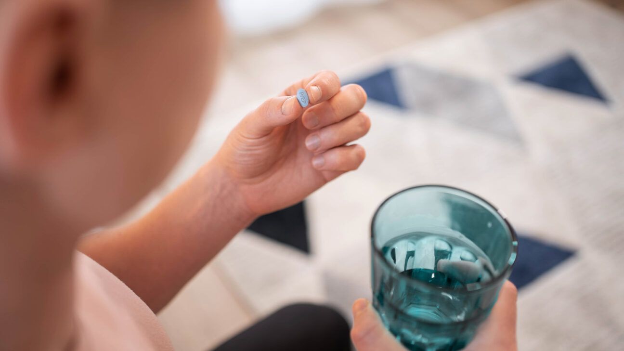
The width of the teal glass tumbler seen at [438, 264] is 8.0 centimetres.
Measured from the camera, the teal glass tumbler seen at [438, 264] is 50.3 centimetres away.
